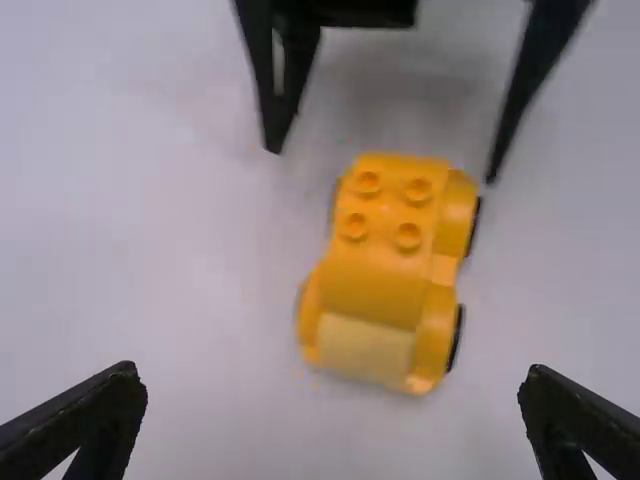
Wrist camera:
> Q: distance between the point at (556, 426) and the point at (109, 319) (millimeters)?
They're about 191 millimeters apart.
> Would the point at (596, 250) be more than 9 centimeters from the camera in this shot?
Yes.
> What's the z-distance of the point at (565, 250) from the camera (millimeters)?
I'd estimate 169 millimeters.
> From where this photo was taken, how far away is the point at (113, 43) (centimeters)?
The camera is 28.9 centimeters from the point at (113, 43).
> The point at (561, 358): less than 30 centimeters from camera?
Yes.
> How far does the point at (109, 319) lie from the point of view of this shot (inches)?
Somewhere near 7.5 inches.
